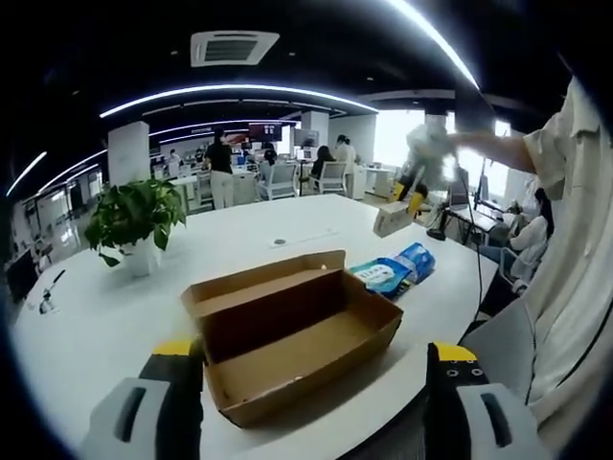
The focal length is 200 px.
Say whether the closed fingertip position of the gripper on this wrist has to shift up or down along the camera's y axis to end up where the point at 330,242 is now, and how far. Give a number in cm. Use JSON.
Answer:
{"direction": "up", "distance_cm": 7.7}

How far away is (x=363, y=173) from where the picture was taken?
4.068 m

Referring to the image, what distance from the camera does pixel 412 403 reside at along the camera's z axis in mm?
229

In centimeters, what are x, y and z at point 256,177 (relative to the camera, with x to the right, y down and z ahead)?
(-94.3, -114.2, 293.7)

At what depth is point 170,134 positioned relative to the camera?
4.345 meters

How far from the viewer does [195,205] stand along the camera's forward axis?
289.2 centimetres

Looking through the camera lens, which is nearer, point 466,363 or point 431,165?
point 466,363

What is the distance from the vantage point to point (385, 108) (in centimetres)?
424.5

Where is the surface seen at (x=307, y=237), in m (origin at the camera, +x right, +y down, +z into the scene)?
(-0.030, -0.049, 0.743)

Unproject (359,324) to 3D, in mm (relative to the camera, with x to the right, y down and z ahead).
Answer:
(86, 146, 375)

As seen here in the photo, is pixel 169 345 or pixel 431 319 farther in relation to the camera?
pixel 431 319

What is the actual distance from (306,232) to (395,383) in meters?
0.623

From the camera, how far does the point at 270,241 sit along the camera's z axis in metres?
0.700

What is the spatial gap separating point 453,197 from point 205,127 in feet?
22.521

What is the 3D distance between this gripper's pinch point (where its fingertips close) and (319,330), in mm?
260

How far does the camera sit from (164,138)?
4.295 meters

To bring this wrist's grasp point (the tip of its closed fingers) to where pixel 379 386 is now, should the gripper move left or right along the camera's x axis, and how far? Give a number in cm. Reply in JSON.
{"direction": "right", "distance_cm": 10.3}

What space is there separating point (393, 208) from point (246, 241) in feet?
1.704

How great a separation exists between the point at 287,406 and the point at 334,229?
2.237 ft

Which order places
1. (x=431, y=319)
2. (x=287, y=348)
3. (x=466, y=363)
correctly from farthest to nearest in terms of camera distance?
(x=431, y=319), (x=287, y=348), (x=466, y=363)

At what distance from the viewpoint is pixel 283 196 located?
2847 millimetres

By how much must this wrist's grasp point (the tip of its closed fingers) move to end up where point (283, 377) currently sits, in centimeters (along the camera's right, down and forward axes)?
(-4.8, 14.8, 14.5)

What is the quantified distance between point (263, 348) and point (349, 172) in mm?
3652

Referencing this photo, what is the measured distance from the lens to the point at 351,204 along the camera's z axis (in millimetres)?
1187

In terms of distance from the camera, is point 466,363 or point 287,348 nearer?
point 466,363

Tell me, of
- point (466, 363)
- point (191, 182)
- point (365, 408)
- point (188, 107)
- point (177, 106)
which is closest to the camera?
point (466, 363)

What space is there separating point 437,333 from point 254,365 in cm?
36.2
